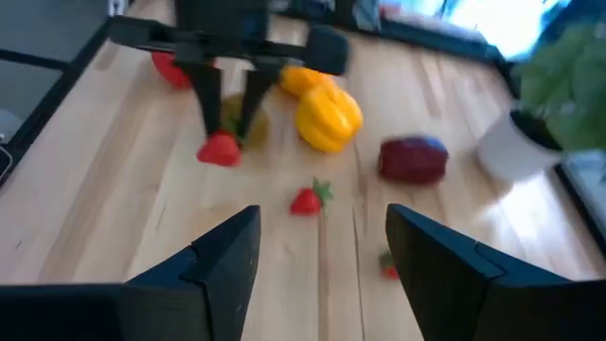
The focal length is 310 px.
**Estimate the distance from the fingertips to the strawberry at (312, 198). (Unit: m)**
0.229 m

